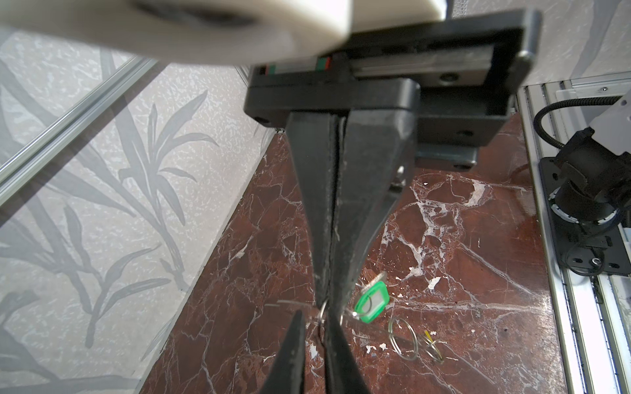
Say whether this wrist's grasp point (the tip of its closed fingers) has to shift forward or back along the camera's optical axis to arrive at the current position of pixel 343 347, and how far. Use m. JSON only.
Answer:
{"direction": "back", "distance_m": 0.022}

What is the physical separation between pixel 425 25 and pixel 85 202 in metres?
0.605

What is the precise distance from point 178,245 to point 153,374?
0.881 ft

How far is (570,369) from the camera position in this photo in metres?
0.281

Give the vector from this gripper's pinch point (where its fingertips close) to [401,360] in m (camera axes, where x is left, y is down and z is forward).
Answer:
(-0.138, 0.191, 0.254)

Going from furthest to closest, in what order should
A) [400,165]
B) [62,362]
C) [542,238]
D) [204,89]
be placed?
[204,89] → [62,362] → [542,238] → [400,165]

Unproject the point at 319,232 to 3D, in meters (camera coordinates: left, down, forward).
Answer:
(-0.002, 0.014, 0.090)

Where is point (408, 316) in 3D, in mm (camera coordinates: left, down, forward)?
(-160, 190, 375)

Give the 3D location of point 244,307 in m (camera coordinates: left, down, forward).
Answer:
(0.157, 0.236, 0.500)

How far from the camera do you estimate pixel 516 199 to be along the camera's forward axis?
408mm

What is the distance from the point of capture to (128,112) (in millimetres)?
483

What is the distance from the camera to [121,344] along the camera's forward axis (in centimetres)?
49.0

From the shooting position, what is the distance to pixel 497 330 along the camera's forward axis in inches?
12.80

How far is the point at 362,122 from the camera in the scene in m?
0.073

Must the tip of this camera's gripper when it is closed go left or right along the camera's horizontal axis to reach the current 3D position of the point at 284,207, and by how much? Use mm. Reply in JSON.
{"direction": "left", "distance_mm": 82}

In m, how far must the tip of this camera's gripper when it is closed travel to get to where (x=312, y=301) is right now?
0.386

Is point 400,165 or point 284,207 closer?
point 400,165

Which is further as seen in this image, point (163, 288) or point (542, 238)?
point (163, 288)

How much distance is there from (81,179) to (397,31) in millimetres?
592

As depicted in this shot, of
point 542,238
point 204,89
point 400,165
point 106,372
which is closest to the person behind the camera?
point 400,165

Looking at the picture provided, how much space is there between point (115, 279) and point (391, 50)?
2.113ft

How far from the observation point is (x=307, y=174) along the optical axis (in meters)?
0.088

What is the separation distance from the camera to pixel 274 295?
48.7 centimetres

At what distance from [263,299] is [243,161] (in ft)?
1.470

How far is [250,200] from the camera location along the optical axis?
0.687m

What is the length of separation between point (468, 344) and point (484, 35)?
40.7cm

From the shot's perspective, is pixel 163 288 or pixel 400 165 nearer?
pixel 400 165
